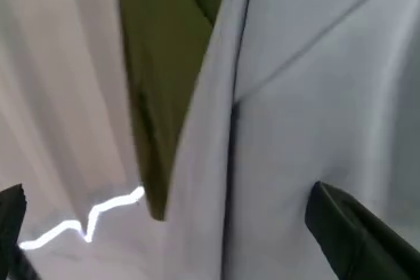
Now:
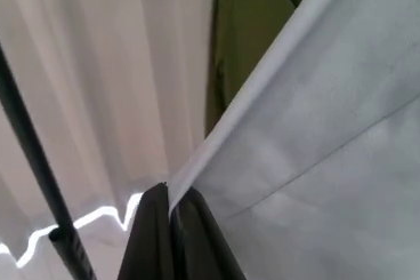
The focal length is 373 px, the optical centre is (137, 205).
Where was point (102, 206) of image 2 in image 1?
[64, 220]
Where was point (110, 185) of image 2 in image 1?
[68, 199]
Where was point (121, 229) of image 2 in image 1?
[84, 241]
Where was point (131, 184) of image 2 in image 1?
[91, 196]
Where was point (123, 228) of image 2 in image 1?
[86, 239]
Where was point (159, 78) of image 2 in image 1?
[106, 89]
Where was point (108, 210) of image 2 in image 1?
[71, 224]
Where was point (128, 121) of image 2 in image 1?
[80, 134]
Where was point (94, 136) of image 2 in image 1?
[47, 152]
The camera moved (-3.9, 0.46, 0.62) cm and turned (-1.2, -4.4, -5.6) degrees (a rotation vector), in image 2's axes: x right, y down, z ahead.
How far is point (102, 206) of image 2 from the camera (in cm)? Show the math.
Match in image 1: (64, 220)
Lens distortion: small
Corrected for the turn = (64, 220) rotated by (1.2, 4.4, 5.6) degrees = (93, 206)
Shift in x = 93 - 102 = -9 px, too small to triangulate
Estimated depth ≈ 145.0 cm
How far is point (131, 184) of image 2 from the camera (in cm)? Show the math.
Match in image 1: (91, 196)
Lens distortion: small
Corrected for the turn = (91, 196) rotated by (1.2, 4.4, 5.6) degrees = (121, 185)
Shift in x = 121 - 131 = -10 px
Pixels from centre = 121 - 137 = -16 px
Depth = (focal length · move right - pixels from centre · move ahead) / shift = (373 · (-3.9) - (-16) · 0.62) / (-10) = (-1454.7 - (-9.92)) / (-10) = -1444.78 / (-10) = 144.5 cm
